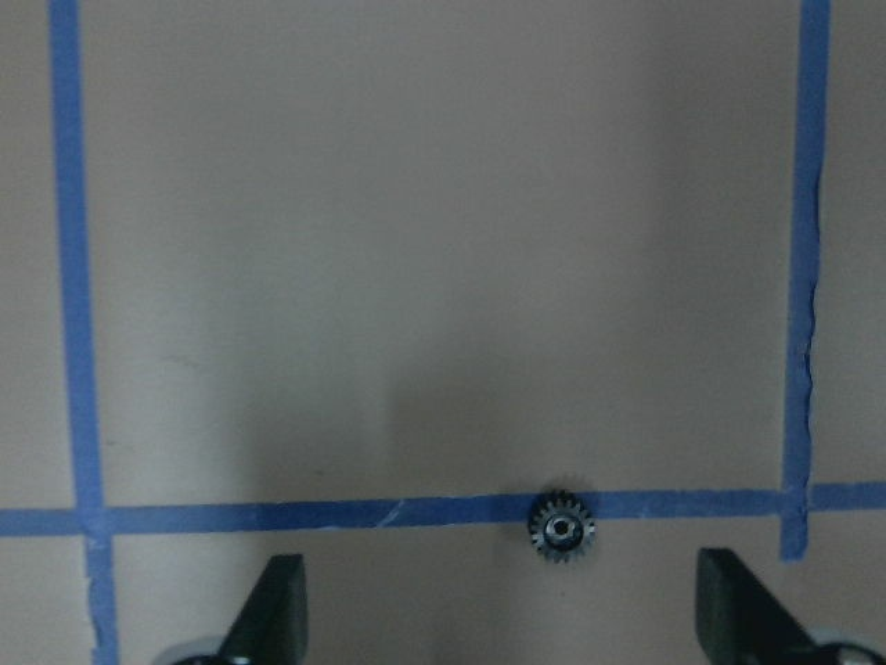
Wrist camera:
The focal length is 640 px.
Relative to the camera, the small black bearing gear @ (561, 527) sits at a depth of 8.7 inches.
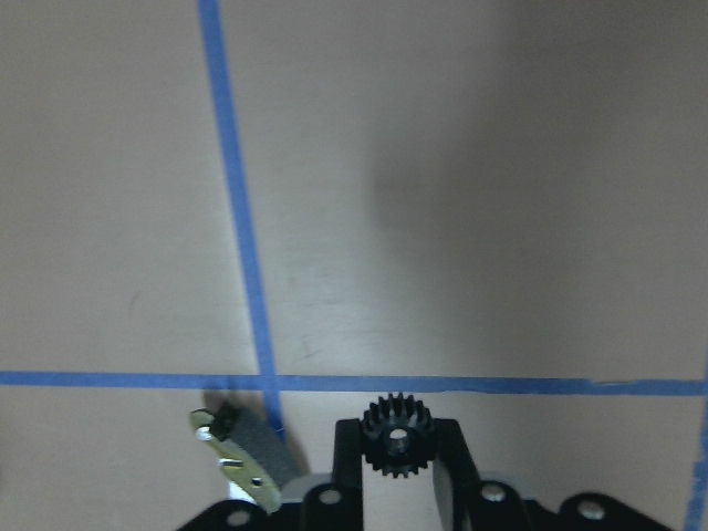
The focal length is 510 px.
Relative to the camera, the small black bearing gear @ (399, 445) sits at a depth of 5.6 inches.
